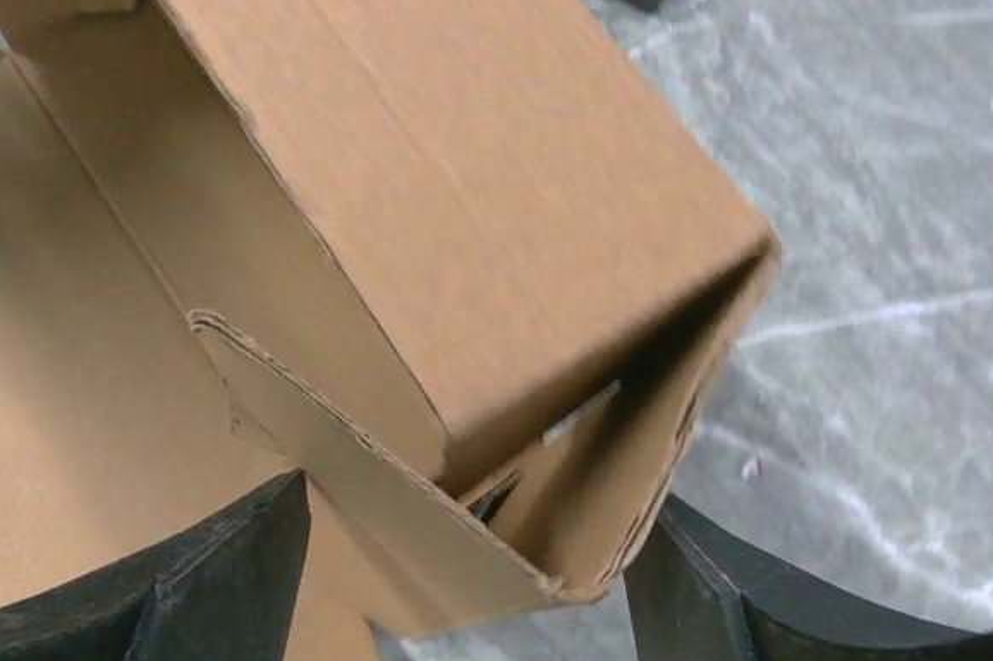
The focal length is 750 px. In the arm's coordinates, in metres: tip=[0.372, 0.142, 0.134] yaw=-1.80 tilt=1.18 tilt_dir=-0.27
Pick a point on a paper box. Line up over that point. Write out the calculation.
Paper box: pixel (395, 191)
Going straight down, the gripper lands at: (464, 496)
Offset right in the image ≈ -0.015 m
Offset up in the image ≈ 0.032 m
Image right, in the arm's axes = (cos(yaw), sin(yaw)) = (cos(-1.80), sin(-1.80)) = (-0.227, -0.974)
Image up, in the arm's axes = (-sin(yaw), cos(yaw)) = (0.974, -0.227)
Move = offset right × image right + offset up × image up = -0.015 × (-0.227, -0.974) + 0.032 × (0.974, -0.227) = (0.035, 0.007) m
Target = tip + move = (0.372, 0.142) + (0.035, 0.007) = (0.407, 0.149) m
Distance to move = √(0.035² + 0.007²) = 0.036 m
Lined up to begin with (within 0.02 m)? 0.036 ≥ 0.02, so no
